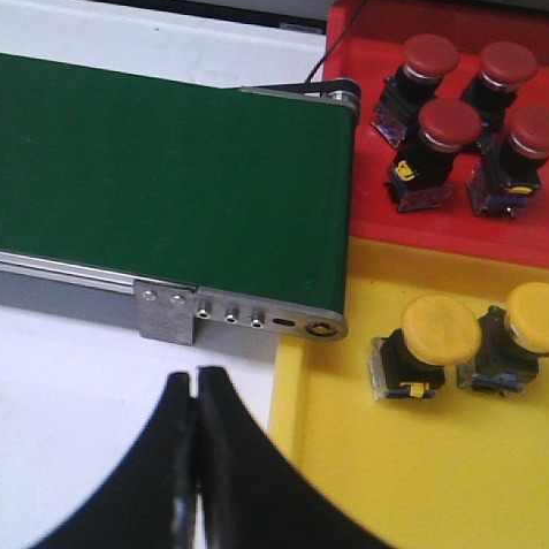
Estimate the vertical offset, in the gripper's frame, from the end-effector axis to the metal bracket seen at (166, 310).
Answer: Down 6.7 centimetres
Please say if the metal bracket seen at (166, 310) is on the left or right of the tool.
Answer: Left
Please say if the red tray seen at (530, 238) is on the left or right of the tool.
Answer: Right
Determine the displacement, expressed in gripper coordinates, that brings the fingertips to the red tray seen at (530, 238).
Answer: Right 23.0 centimetres, down 5.5 centimetres, forward 28.1 centimetres
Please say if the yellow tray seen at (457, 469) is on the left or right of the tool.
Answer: Right
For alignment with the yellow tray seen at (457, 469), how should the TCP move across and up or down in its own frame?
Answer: Right 14.2 centimetres, down 14.8 centimetres
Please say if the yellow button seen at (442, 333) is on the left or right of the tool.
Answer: Right
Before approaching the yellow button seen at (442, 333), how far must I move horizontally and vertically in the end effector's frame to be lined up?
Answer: Right 11.7 centimetres, down 5.9 centimetres
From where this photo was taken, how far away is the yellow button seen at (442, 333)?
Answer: 27.5 centimetres
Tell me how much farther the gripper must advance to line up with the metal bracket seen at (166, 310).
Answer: 18.8 centimetres
